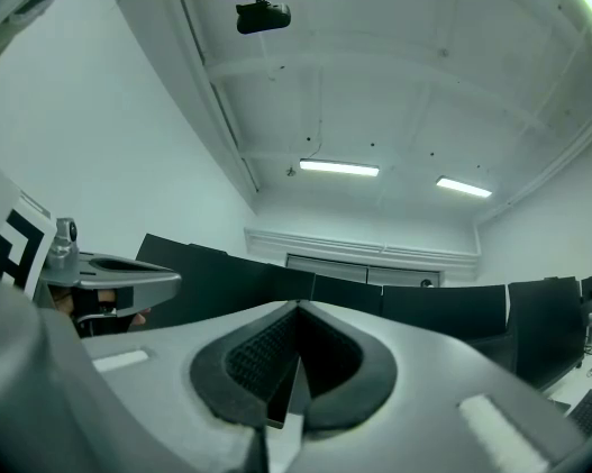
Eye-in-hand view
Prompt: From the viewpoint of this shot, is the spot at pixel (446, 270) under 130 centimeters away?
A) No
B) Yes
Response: A

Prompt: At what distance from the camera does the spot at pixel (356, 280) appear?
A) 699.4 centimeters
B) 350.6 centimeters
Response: B

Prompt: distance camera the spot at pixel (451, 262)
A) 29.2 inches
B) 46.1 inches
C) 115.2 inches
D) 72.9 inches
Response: C

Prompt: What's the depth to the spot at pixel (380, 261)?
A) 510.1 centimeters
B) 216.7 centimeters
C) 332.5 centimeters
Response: C

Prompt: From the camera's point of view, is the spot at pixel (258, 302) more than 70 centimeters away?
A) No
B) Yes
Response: A

